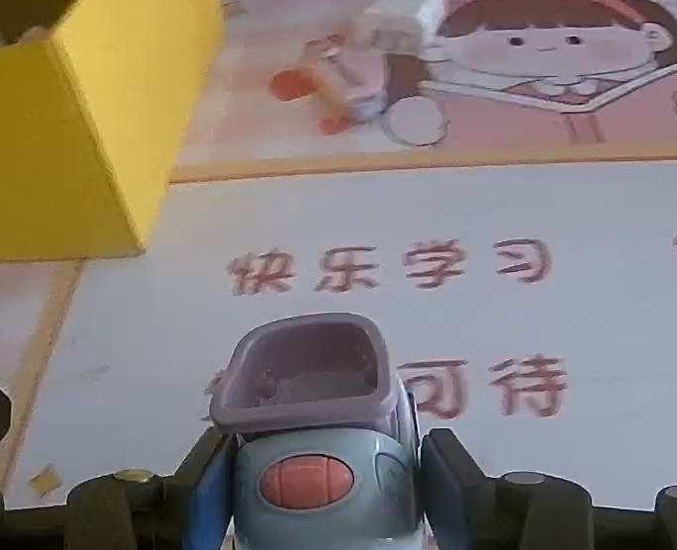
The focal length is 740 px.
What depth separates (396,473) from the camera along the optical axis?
124mm

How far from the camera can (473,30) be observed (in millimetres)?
448

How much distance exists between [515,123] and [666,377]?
16.9 cm

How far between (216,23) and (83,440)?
29.6cm

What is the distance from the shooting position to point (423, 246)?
1.056ft

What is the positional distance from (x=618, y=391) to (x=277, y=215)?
0.574 ft

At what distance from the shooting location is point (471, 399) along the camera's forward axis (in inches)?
10.47

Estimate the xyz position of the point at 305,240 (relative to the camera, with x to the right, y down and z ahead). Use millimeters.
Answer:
(-15, -15, 334)

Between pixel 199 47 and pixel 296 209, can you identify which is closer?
pixel 296 209

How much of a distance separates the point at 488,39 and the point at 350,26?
92 millimetres

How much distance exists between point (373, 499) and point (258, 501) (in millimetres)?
19

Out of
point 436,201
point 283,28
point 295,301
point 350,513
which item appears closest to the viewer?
point 350,513

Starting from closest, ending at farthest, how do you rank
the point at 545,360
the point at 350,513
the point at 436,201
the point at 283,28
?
the point at 350,513, the point at 545,360, the point at 436,201, the point at 283,28

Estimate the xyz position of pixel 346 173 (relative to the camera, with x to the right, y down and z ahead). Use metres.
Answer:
(0.004, -0.050, 0.362)

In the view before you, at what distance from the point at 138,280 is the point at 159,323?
0.031 m

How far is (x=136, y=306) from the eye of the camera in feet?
1.044

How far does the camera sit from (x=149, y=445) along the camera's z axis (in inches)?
10.53

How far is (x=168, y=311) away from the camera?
0.313m

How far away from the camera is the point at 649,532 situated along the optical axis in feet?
0.275

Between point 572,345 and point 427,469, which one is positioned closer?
point 427,469

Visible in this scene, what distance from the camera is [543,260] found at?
30.7 cm

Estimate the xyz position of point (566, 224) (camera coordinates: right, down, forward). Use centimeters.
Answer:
(10.2, -2.3, 32.0)

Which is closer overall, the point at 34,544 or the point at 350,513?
the point at 34,544
